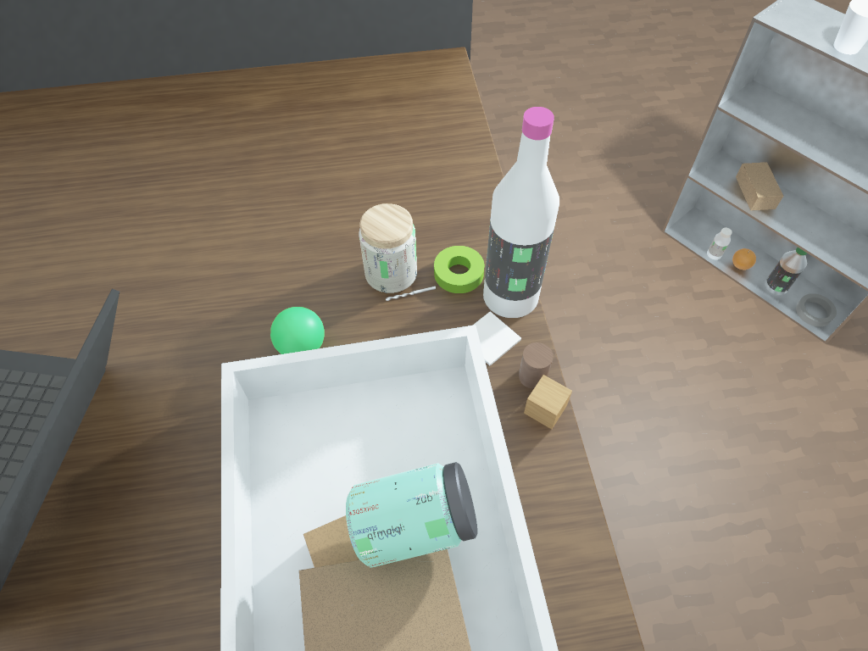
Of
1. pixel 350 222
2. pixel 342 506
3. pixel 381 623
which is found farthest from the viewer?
pixel 350 222

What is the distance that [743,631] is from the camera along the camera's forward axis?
4.831ft

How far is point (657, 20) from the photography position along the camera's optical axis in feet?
9.080

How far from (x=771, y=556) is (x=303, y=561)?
1310mm

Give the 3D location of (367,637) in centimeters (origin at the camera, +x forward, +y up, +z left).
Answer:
(60.4, -28.8, 6.1)

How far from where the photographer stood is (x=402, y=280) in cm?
88.0

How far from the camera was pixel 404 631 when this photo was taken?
612 mm

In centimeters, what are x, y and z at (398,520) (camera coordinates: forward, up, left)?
(60.2, -17.9, 3.2)

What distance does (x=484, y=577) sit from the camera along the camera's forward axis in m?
0.694

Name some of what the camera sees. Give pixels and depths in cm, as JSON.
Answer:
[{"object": "jar", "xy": [388, 247], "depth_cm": 82.2}]

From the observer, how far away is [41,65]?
1119 millimetres

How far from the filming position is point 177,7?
1.072 m

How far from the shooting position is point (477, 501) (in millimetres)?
739

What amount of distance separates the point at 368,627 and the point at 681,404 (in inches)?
54.47

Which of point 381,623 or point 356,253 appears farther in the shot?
point 356,253

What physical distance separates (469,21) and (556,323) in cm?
97.6

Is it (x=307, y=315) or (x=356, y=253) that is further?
(x=356, y=253)

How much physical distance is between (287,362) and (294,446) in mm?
103
